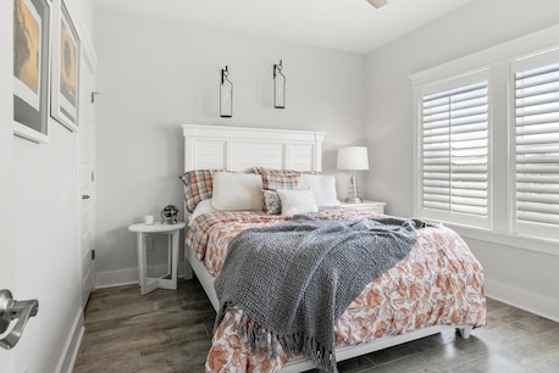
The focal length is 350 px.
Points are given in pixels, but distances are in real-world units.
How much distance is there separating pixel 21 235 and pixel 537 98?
3.40 meters

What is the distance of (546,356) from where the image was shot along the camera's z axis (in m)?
2.11

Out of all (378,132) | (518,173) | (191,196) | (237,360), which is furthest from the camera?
(378,132)

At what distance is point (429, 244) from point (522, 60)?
187 cm

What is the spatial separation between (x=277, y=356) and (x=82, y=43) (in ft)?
8.43

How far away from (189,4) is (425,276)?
3158mm

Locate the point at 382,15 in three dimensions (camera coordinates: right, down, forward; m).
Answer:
(1.08, -1.79, 3.46)

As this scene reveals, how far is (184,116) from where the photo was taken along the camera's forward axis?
3.83 meters

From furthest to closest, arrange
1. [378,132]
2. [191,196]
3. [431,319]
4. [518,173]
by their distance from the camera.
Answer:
[378,132] > [191,196] > [518,173] > [431,319]

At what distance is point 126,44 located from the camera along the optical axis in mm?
3588

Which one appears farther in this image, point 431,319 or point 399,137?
point 399,137

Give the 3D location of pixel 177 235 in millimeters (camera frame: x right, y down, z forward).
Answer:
(-940, 449, 3381)

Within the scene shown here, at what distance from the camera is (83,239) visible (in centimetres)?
287

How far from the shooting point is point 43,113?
1586mm

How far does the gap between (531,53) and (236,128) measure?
112 inches

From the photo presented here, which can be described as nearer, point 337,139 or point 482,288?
point 482,288

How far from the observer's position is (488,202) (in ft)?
10.1

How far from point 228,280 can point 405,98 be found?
10.4 ft

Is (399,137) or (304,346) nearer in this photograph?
(304,346)

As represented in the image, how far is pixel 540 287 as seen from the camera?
2.69 meters

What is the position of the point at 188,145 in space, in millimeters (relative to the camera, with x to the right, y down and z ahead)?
(-945, -440, 3726)

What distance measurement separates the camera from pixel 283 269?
5.84ft

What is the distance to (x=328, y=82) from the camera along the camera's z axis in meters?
4.53
